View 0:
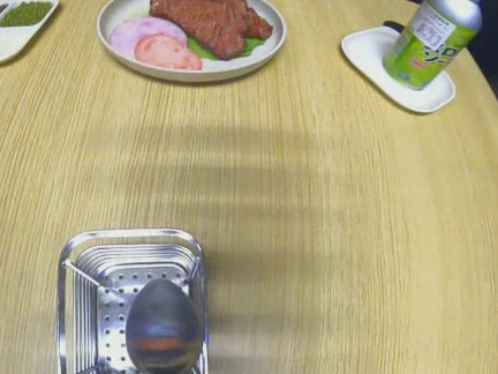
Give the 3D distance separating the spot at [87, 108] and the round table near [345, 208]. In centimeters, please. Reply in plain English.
Best guess: 26.3 cm.
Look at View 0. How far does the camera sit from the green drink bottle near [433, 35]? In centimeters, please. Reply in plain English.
The camera is 33.0 cm from the green drink bottle near [433, 35].
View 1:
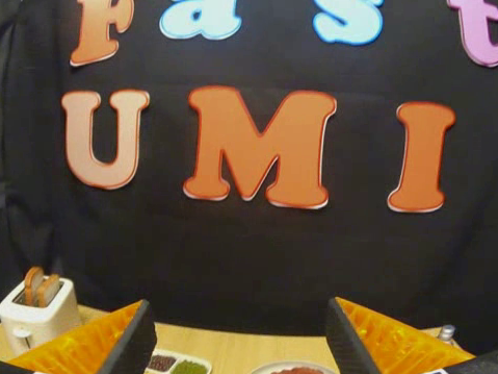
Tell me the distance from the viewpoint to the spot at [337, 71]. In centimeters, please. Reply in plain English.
78.8 cm from the camera.
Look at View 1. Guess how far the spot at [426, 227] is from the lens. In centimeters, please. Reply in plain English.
The spot at [426, 227] sits about 80.3 cm away.
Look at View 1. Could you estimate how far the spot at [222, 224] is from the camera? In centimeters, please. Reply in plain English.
It's roughly 87.5 cm from the lens.
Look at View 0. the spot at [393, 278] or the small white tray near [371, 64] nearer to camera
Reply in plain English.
The spot at [393, 278] is in front.
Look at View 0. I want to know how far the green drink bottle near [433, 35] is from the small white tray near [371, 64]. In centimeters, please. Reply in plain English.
Straight line: 10.6 cm.
